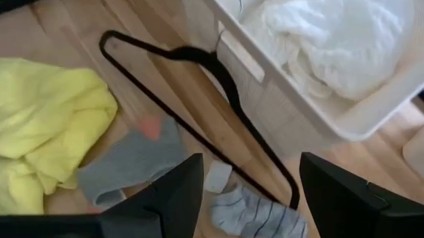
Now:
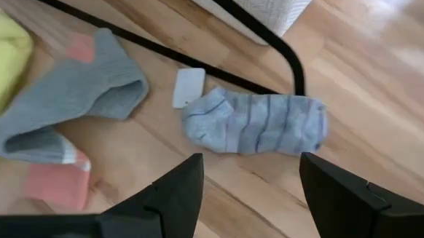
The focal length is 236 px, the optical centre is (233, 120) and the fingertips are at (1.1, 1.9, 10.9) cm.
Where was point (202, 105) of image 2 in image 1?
[227, 198]
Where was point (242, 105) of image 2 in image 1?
[252, 205]
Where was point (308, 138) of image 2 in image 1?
out of view
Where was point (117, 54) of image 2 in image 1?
[175, 140]
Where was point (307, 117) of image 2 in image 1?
[294, 227]
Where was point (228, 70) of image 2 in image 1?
[248, 171]
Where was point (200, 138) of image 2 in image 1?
[220, 223]
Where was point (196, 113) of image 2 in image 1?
[221, 204]
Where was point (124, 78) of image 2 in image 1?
[176, 161]
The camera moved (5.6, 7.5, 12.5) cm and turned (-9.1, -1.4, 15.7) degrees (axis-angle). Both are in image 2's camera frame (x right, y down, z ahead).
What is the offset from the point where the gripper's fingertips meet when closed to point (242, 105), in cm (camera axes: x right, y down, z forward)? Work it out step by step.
Match in image 1: (252, 205)
Lens distortion: small
With the camera's turn undone = (252, 205) rotated by (9.1, 1.4, -15.7) degrees = (273, 157)
Parallax in y = 157 - 105 = 52 px
Pixels from centre = 157 - 120 = 37 px
Depth = (focal length * move down - pixels from centre * move ahead) / parallax = (236 * 7.5 - 37 * 12.5) / 52 = (1770 - 462.5) / 52 = 1307.5 / 52 = 25.1 cm
Right of the camera = (x - centre x) * depth / focal length = (242 - 233) * 25.1 / 236 = 1.0 cm
Down from the camera = (y - centre y) * depth / focal length = (105 - 120) * 25.1 / 236 = -1.6 cm
Offset = (right, down, depth) - fingertips = (1.0, -1.6, 25.1) - (1.1, 1.9, 10.9) = (-0.1, -3.5, 14.2) cm
Would closing now pinch that exact spot? no
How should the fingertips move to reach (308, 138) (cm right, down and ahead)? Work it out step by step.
Match in image 1: out of view, so can't triangulate
Depth: about 23.6 cm
Right of the camera = (x - centre x) * depth / focal length = (308 - 233) * 23.6 / 236 = 7.5 cm
Down from the camera = (y - centre y) * depth / focal length = (138 - 120) * 23.6 / 236 = 1.8 cm
Offset = (right, down, depth) - fingertips = (7.5, 1.8, 23.6) - (1.1, 1.9, 10.9) = (6.4, -0.1, 12.7) cm
Would closing now pinch that exact spot? no
